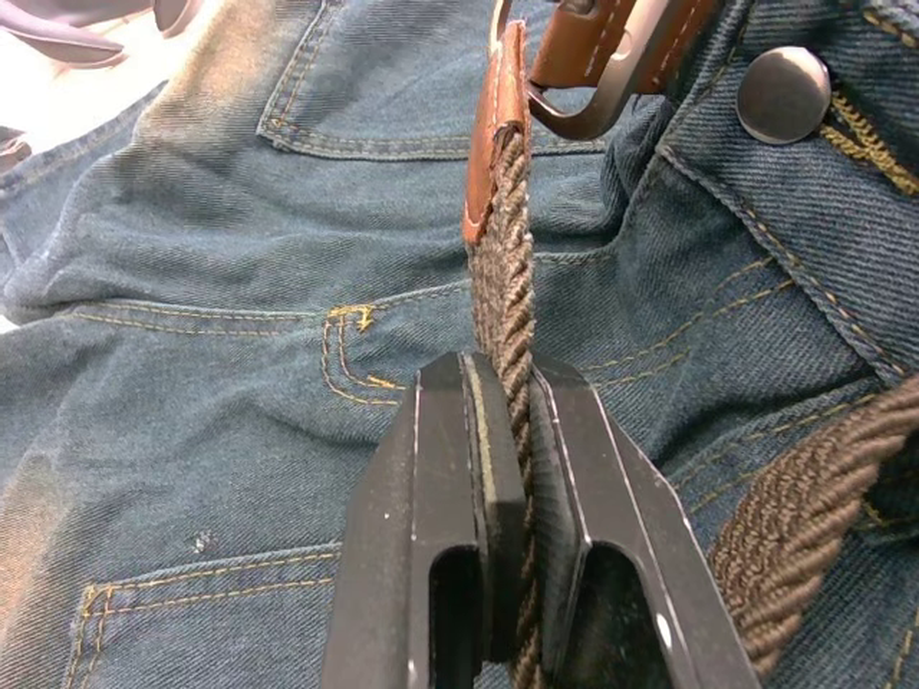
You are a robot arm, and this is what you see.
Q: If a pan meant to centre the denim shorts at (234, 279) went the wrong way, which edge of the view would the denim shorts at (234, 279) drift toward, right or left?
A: left
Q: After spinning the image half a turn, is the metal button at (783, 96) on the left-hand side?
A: yes
